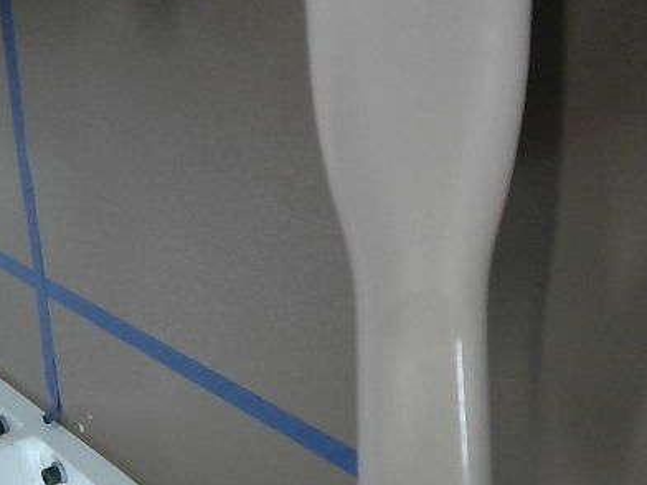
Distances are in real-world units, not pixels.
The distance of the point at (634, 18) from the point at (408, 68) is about 5.4 centimeters.
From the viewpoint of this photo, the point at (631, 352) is 16.8 centimeters away.
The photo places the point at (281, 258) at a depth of 24.5 centimeters.
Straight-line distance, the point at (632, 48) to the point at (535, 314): 6.5 centimeters.
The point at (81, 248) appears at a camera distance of 33.7 centimeters.
